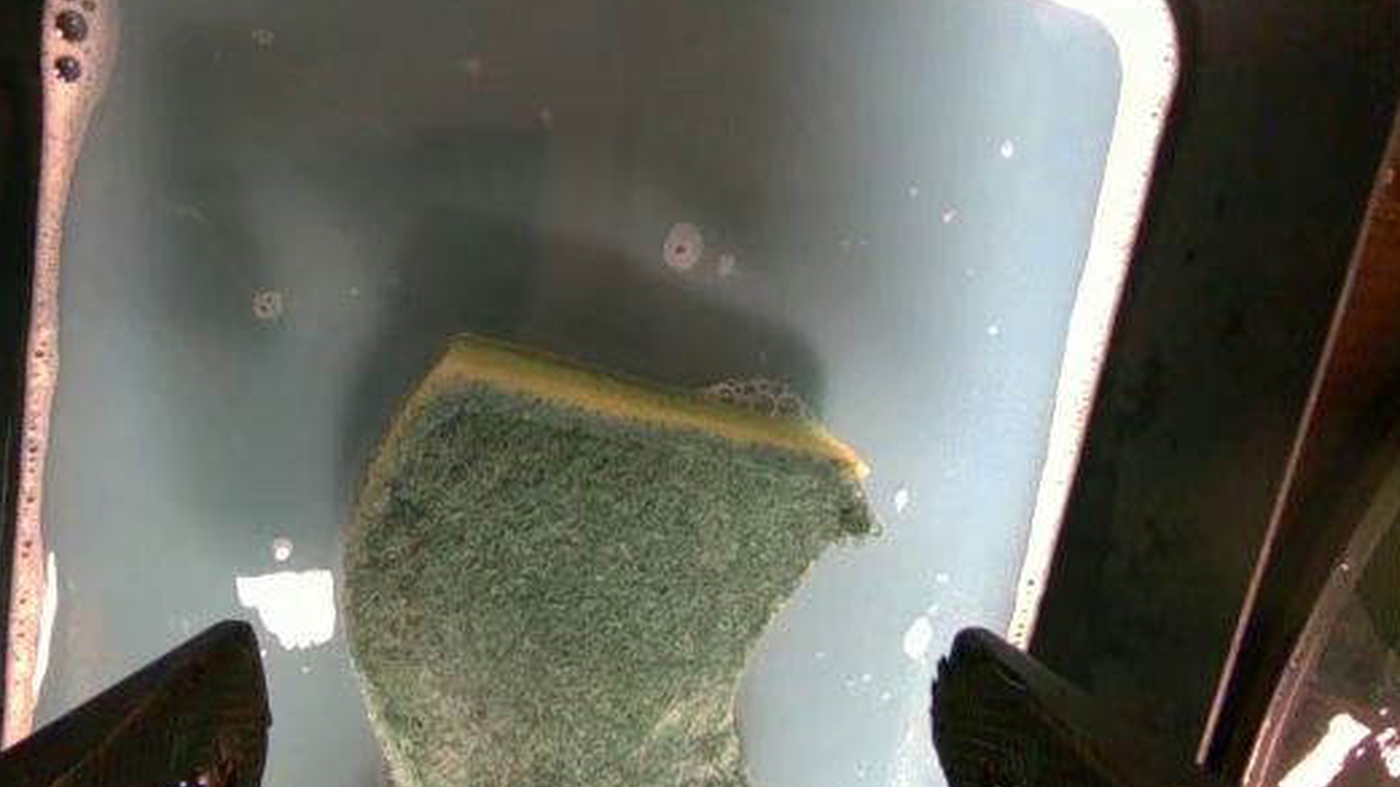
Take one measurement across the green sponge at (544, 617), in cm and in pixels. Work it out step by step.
Real size ≈ 6.2 cm
Endpoints: (344, 568), (743, 666)
Apparent size = sqrt((743 - 344)^2 + (666 - 568)^2) = 411 px
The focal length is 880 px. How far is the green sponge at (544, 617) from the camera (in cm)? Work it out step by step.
Distance = focal length * real size / apparent size = 880 * 6.2 / 411 = 13.3 cm
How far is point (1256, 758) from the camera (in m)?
0.17
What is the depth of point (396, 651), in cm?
12.3
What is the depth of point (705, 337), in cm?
14.5
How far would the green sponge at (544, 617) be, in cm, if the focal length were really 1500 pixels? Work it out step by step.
Distance = focal length * real size / apparent size = 1500 * 6.2 / 411 = 22.6 cm
